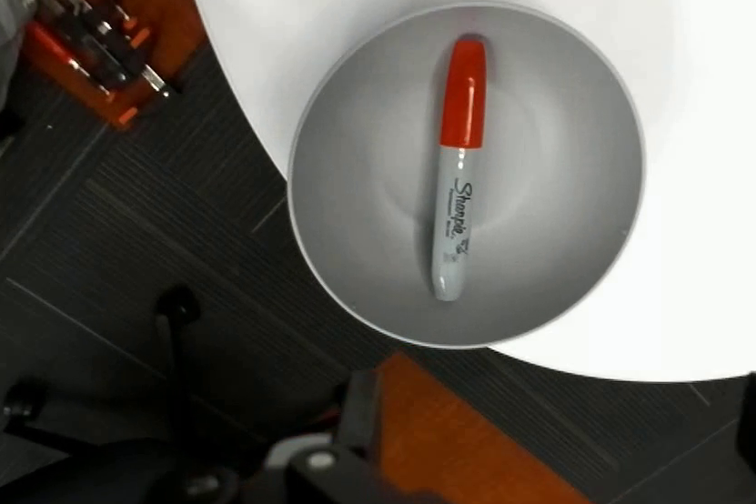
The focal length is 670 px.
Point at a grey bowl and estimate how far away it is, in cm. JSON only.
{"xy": [579, 200], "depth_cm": 36.2}
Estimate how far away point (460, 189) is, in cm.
35.1
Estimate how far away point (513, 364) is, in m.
1.353
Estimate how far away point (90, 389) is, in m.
1.345
